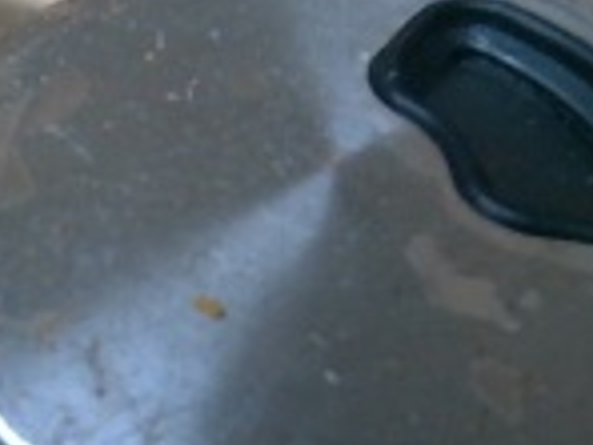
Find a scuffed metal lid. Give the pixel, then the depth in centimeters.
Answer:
(338,274), 6.3 centimeters

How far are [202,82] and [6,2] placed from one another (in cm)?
28.0

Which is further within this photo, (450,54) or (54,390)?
(450,54)

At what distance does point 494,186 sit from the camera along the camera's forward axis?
7.1 cm

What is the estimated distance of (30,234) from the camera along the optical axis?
62mm

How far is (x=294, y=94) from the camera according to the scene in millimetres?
76

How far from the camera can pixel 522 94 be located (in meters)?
0.08

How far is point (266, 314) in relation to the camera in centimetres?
6.0

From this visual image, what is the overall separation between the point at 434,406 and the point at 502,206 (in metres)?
0.02

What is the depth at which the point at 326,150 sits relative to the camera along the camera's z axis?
2.82 inches

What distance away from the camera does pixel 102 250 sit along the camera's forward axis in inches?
2.44

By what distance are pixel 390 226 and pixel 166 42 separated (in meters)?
0.03

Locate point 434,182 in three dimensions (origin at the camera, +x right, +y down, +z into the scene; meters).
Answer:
(0.011, -0.003, 0.071)

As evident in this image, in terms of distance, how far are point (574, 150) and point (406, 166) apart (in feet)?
0.05

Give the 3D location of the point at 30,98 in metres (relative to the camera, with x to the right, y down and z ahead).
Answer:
(-0.022, -0.010, 0.072)

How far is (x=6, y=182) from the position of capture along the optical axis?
6.5 centimetres

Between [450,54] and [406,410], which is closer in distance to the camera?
[406,410]
